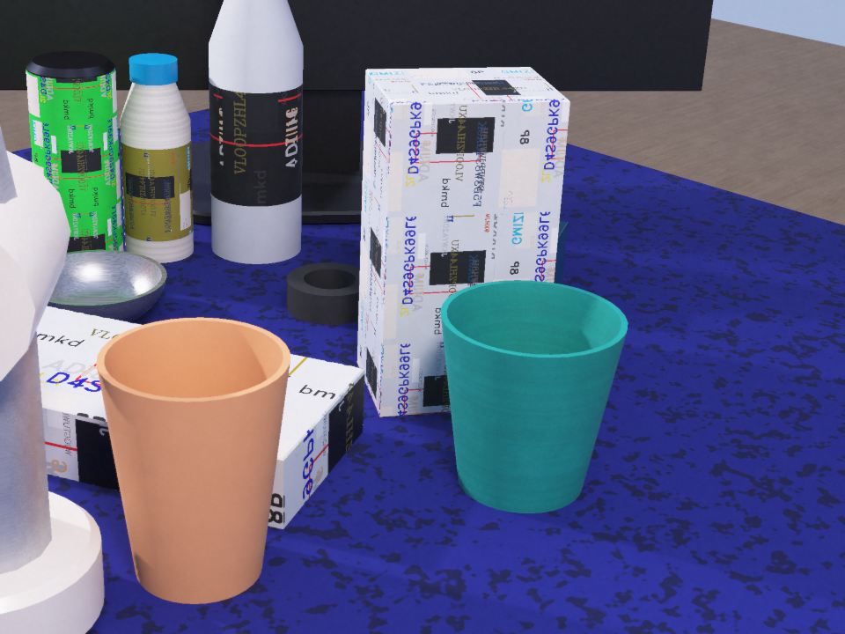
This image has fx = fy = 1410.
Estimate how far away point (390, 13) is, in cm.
102.4
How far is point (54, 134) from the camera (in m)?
0.852
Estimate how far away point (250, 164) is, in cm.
89.9
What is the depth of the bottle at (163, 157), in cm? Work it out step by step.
True size ≈ 4.4 cm
Endpoints: (121, 159), (191, 157)
Apparent size = sqrt((191 - 121)^2 + (159 - 157)^2) = 70 px
Distance = focal length * true size / apparent size = 1410 * 4.4 / 70 = 88.6 cm
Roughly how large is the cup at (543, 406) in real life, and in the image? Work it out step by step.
True size ≈ 11.2 cm
Endpoints: (530, 281), (554, 509)
Apparent size = sqrt((554 - 530)^2 + (509 - 281)^2) = 229 px
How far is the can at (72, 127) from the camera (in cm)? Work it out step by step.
True size ≈ 12.2 cm
Endpoints: (69, 51), (78, 250)
Apparent size = sqrt((78 - 69)^2 + (250 - 51)^2) = 199 px
Distance = focal length * true size / apparent size = 1410 * 12.2 / 199 = 86.4 cm
